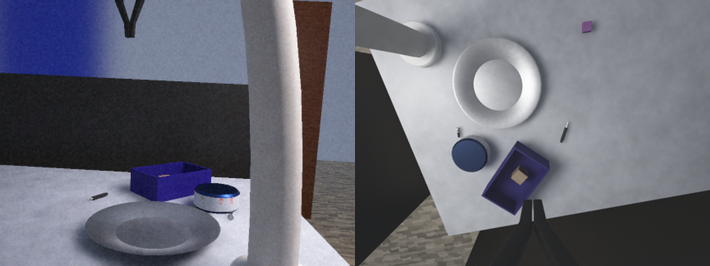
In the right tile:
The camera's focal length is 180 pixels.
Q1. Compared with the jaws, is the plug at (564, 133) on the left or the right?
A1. right

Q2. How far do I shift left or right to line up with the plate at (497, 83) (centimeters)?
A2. left by 7.6

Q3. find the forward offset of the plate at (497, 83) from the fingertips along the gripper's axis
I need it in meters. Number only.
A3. 0.302

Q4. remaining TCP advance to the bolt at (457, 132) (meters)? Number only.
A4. 0.300

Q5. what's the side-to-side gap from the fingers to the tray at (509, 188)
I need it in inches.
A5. left by 2.2

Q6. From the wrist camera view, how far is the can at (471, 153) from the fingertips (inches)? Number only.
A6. 12.2

